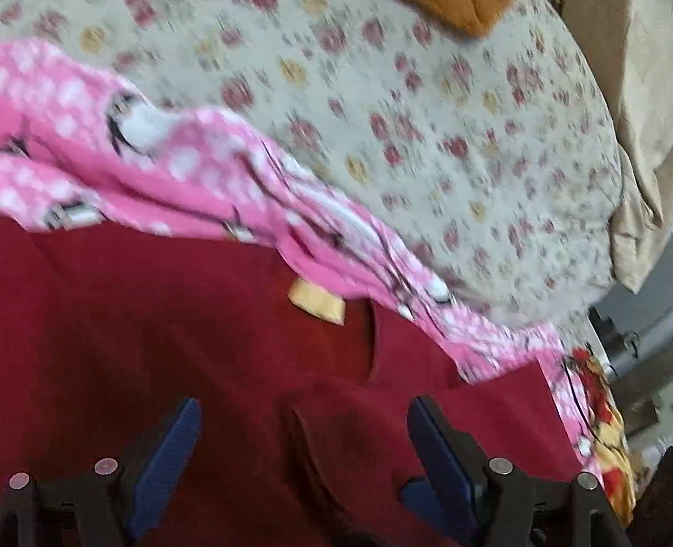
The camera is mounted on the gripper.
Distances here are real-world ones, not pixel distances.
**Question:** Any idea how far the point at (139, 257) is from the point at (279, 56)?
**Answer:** About 7.9 inches.

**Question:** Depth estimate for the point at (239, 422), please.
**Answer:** About 5.2 inches.

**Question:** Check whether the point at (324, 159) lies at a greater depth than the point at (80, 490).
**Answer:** Yes.

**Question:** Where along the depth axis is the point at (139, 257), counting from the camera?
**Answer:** About 6.1 inches.

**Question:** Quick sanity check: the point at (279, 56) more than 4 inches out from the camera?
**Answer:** Yes.

